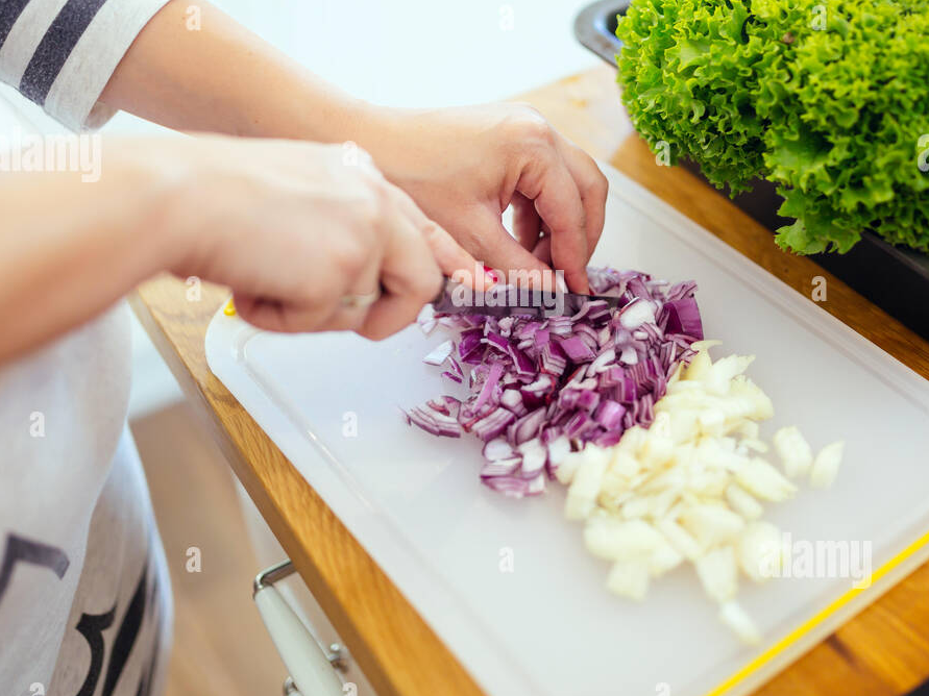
does the camera sit more than 30 cm from pixel (142, 41)
(yes/no) Yes.
Looking at this photo, what's the depth of the white plastic cutting board, in cm? 51.1
How much is the distance from the knife at (513, 300) to the white plastic cutting board at (546, 565), in cm? 12.2
Can you tell me whether pixel (899, 162) or pixel (118, 546) is closer to the camera? pixel (899, 162)
please estimate depth for the knife
[cm] 56.8
